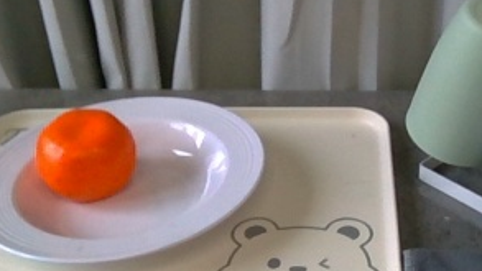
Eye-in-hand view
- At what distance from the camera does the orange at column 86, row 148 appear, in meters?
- The depth is 0.486 meters.
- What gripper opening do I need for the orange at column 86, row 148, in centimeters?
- I'd estimate 7.3 centimeters.
